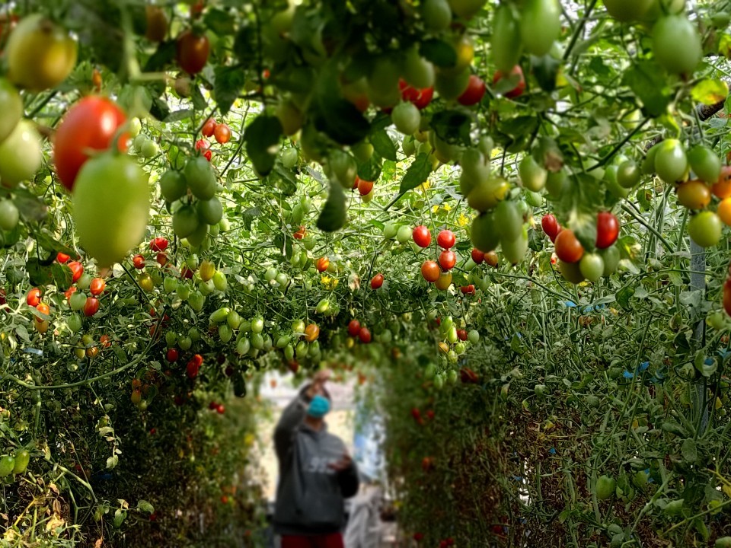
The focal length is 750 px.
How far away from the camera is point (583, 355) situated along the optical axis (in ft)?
7.00

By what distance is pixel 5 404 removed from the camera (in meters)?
2.26

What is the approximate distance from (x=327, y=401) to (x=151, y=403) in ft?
5.28

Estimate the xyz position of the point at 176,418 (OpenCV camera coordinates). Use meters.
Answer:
(-0.90, 0.69, 3.56)

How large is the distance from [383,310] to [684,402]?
176 cm

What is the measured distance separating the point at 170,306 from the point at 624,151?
1786 mm

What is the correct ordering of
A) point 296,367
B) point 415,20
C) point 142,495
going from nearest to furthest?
point 415,20, point 142,495, point 296,367

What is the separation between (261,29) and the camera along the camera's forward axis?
627mm

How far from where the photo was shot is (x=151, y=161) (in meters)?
1.77

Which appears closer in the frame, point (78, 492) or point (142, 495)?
point (78, 492)

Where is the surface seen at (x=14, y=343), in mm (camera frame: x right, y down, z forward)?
(-811, 161, 1707)

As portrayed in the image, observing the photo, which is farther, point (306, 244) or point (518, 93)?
point (306, 244)

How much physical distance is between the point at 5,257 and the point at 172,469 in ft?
6.59

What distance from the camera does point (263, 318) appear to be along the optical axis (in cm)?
242

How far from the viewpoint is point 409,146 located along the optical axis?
1.08m

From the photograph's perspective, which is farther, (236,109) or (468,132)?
(236,109)

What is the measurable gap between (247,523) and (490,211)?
5.69m

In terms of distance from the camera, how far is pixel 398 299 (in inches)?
120

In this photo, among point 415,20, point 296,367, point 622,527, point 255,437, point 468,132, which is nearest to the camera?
point 415,20

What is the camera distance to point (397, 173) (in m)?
2.65

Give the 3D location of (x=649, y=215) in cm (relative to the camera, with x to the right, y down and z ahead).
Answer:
(80, -17, 216)

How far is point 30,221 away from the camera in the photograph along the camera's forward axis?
3.19 ft

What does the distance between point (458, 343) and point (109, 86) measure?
2.15m
